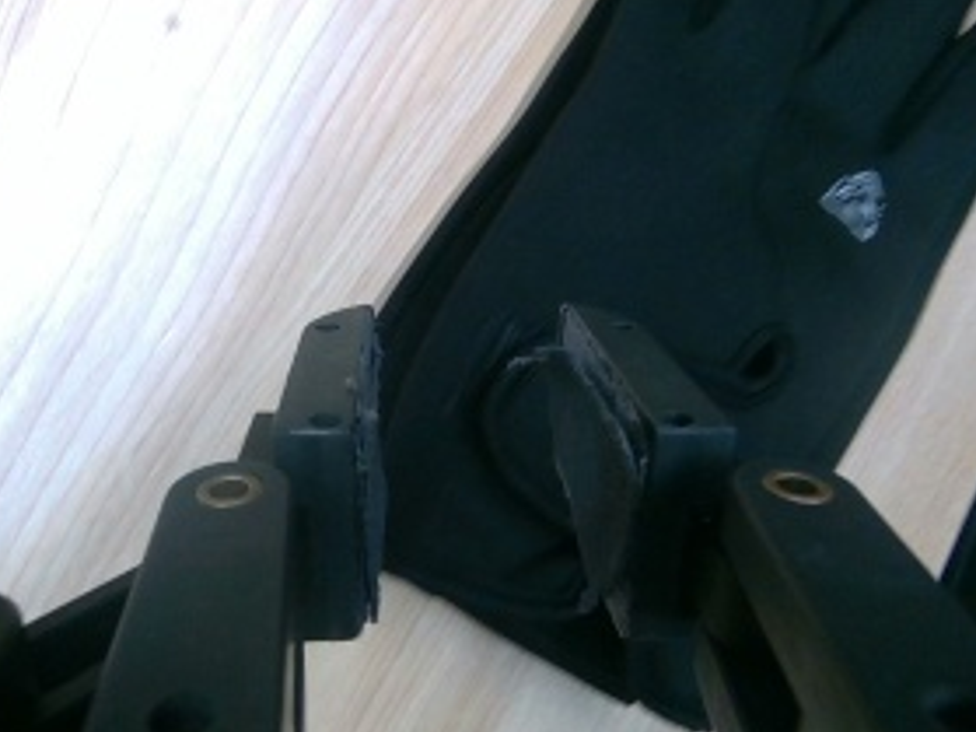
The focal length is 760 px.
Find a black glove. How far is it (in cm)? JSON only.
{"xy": [722, 194], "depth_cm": 19.0}
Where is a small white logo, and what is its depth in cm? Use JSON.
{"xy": [855, 201], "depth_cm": 19.5}
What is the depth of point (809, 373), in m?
0.191
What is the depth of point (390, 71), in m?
0.190
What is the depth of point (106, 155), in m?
0.179
